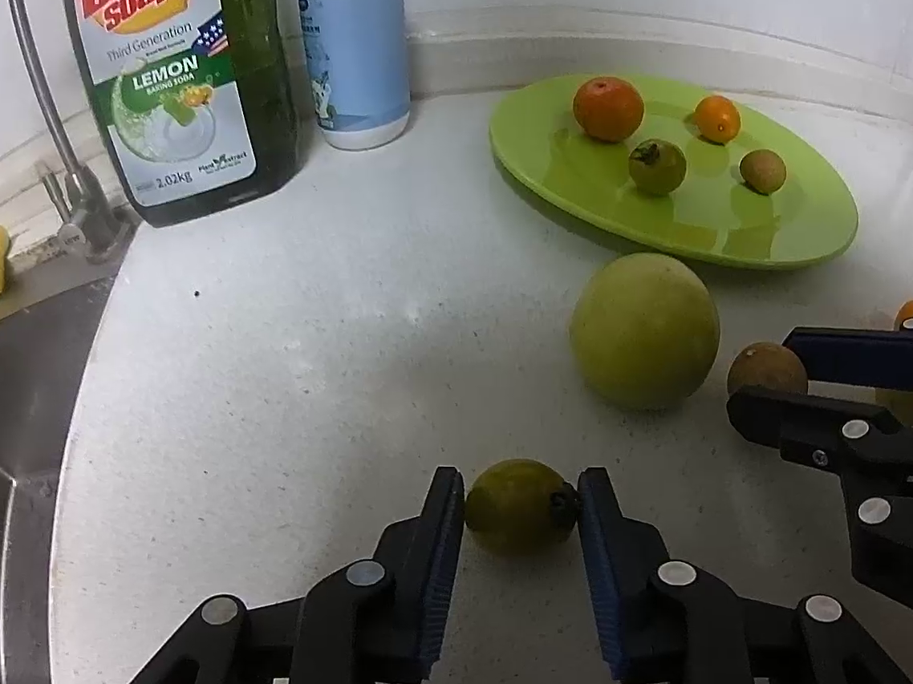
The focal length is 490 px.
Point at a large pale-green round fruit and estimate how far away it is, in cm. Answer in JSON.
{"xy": [642, 332], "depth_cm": 13.7}
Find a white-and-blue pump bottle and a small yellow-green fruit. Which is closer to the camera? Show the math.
White-and-blue pump bottle: at (352, 46), depth ≈ 21.5 cm
Small yellow-green fruit: at (514, 506), depth ≈ 10.5 cm
Comparison: 10.5 < 21.5
Closer: small yellow-green fruit
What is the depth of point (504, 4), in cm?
29.7
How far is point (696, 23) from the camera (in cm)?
34.1
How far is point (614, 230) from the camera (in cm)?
19.5
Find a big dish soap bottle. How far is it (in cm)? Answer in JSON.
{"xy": [177, 26], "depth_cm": 14.4}
